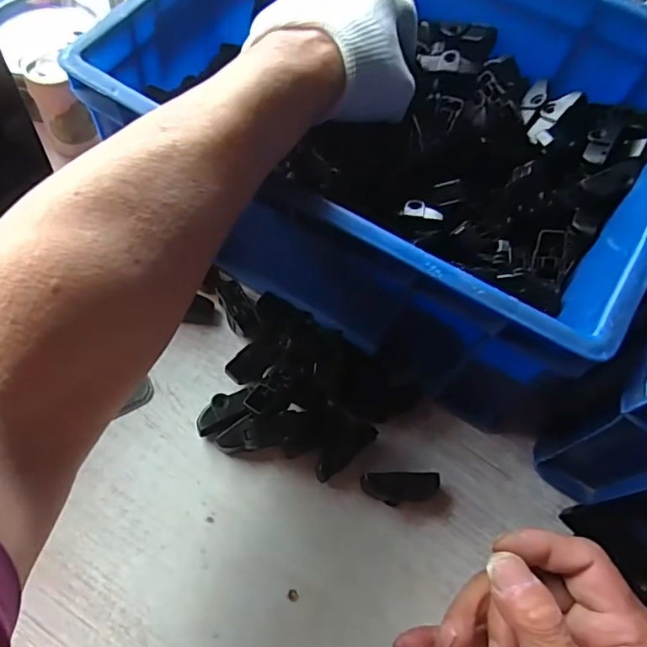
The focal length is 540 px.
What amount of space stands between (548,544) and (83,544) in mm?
255

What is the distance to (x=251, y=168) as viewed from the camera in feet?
0.835

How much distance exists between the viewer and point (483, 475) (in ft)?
1.170

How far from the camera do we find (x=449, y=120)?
1.263 feet

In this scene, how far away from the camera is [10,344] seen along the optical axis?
15.6 cm

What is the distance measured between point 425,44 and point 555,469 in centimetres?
31.5

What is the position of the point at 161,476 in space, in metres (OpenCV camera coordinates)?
(-0.104, 0.098, 0.325)

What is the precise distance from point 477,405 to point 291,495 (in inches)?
5.15

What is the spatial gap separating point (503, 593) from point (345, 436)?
12.5cm

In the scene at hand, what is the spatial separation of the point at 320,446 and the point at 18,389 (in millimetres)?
202

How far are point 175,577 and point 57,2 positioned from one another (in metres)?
0.460

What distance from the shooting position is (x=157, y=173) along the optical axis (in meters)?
0.209

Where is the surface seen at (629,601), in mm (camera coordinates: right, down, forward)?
(140, 130, 257)

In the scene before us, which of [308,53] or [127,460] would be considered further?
[127,460]

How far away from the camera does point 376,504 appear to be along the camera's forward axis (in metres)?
0.335

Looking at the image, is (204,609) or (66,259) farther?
(204,609)

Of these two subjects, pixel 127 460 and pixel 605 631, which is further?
pixel 127 460

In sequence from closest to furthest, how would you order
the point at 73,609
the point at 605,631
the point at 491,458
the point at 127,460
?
the point at 605,631 → the point at 73,609 → the point at 127,460 → the point at 491,458

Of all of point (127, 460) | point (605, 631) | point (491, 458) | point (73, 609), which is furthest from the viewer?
point (491, 458)

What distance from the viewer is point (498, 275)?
346 mm

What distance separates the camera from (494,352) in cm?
31.2

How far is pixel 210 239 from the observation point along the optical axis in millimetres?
237

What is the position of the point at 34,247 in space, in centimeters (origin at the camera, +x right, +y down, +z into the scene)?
(-9.6, -2.5, 17.0)
